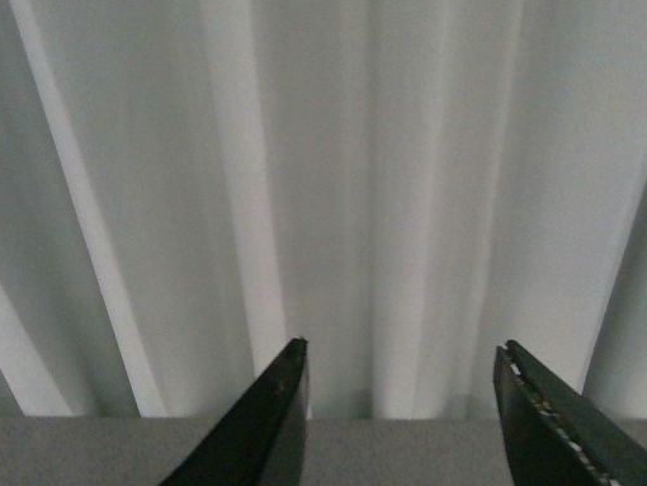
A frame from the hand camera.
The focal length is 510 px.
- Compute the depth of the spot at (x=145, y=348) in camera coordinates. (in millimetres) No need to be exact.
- 536 mm, roughly.
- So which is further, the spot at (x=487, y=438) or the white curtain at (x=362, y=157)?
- The spot at (x=487, y=438) is farther.
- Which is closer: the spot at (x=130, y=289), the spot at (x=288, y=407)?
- The spot at (x=288, y=407) is nearer.
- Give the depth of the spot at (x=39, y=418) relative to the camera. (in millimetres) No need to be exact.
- It's 620 mm away.
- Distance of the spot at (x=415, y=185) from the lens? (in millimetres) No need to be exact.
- Close to 439 mm.
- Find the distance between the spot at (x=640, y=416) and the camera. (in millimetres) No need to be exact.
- The spot at (x=640, y=416) sits about 567 mm away.
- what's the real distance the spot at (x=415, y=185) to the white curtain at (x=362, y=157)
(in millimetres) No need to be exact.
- Roughly 58 mm in a straight line.
